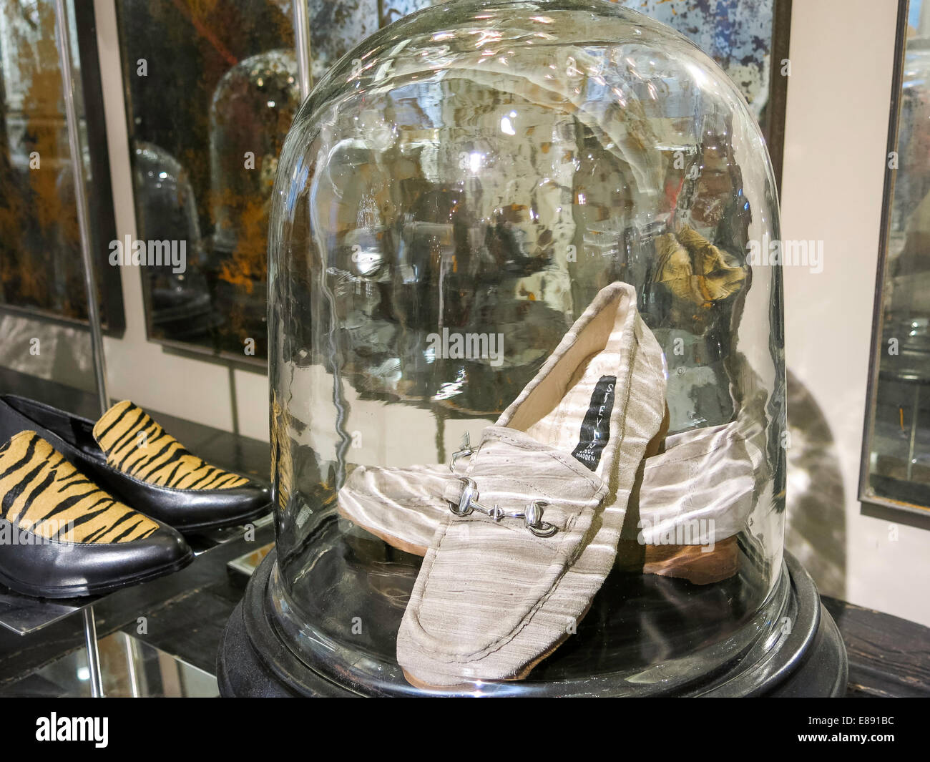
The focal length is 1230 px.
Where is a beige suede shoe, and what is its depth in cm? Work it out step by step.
Location: (665, 516)
Edges: (338, 502), (752, 505)
Size in pixels = √((752 - 338)² + (505 - 502)²) = 414 px
True size ≈ 23.5 cm
Distance = focal length · true size / size in pixels = 1230 · 23.5 / 414 = 69.8 cm
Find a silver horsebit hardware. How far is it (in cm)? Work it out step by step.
Location: (496, 510)
Edges: (449, 470), (551, 536)
Size in pixels = √((551 - 449)² + (536 - 470)²) = 121 px
True size ≈ 6.2 cm
Distance = focal length · true size / size in pixels = 1230 · 6.2 / 121 = 63.0 cm
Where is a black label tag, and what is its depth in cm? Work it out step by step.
Location: (596, 423)
Edges: (586, 465), (608, 375)
Size in pixels = √((608 - 586)² + (465 - 375)²) = 93 px
True size ≈ 5.4 cm
Distance = focal length · true size / size in pixels = 1230 · 5.4 / 93 = 71.4 cm
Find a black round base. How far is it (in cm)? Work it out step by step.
Location: (765, 677)
Edges: (217, 658), (845, 653)
Size in pixels = √((845 - 217)² + (658 - 653)²) = 628 px
True size ≈ 32.9 cm
Distance = focal length · true size / size in pixels = 1230 · 32.9 / 628 = 64.4 cm
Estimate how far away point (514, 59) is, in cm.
68.7
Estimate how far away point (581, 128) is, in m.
0.69
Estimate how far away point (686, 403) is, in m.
0.72
